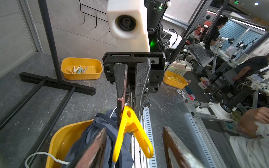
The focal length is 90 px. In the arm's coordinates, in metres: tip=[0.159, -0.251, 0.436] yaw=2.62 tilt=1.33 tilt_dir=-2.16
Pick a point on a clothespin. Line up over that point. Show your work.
Clothespin: at (131, 131)
Spot straight below the gripper: (134, 133)
Error right in the image ~ -0.003 m
Error up in the image ~ 0.003 m
Image right, in the arm's axes = (cos(yaw), sin(yaw)) = (cos(2.62), sin(2.62)) = (-0.867, 0.498)
Image up, in the arm's axes = (-sin(yaw), cos(yaw)) = (-0.498, -0.867)
Move = error right * image right + error up * image up = -0.003 * (-0.867, 0.498) + 0.003 * (-0.498, -0.867) = (0.001, -0.004) m
New position = tip + move = (0.159, -0.251) + (0.001, -0.004) = (0.160, -0.255) m
Length of the move = sqrt(0.001**2 + (-0.004)**2) = 0.004 m
Lined up before moving (within 0.02 m)? 0.004 < 0.02, so yes
